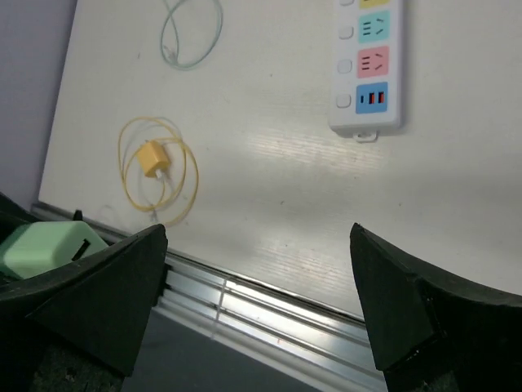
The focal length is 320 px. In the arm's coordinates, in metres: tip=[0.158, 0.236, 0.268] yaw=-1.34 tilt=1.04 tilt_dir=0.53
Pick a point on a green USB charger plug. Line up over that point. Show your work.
Green USB charger plug: at (41, 247)
Spot straight below the gripper: (365, 228)
Offset right in the image ≈ -0.093 m
Offset up in the image ≈ -0.006 m
Image right, in the arm's axes = (cos(yaw), sin(yaw)) = (cos(-1.34), sin(-1.34)) = (0.229, -0.973)
Image up, in the arm's axes = (-sin(yaw), cos(yaw)) = (0.973, 0.229)
Move = offset right × image right + offset up × image up = -0.093 × (0.229, -0.973) + (-0.006) × (0.973, 0.229) = (-0.027, 0.089) m
Target = tip + move = (0.158, 0.236) + (-0.027, 0.089) = (0.131, 0.325) m
Distance to move = √((-0.027)² + 0.089²) = 0.093 m
Lined up before the move (within 0.02 m)? 0.093 ≥ 0.02, so no
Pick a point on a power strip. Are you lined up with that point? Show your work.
Power strip: at (367, 85)
Spot straight below the gripper: (365, 228)
Offset right in the image ≈ 0.012 m
Offset up in the image ≈ 0.161 m
Image right, in the arm's axes = (cos(yaw), sin(yaw)) = (cos(-1.34), sin(-1.34)) = (0.229, -0.973)
Image up, in the arm's axes = (-sin(yaw), cos(yaw)) = (0.973, 0.229)
Move = offset right × image right + offset up × image up = 0.012 × (0.229, -0.973) + 0.161 × (0.973, 0.229) = (0.159, 0.025) m
Target = tip + move = (0.158, 0.236) + (0.159, 0.025) = (0.317, 0.261) m
Distance to move = √(0.159² + 0.025²) = 0.161 m
Lined up (within 0.02 m)? 0.161 ≥ 0.02, so no
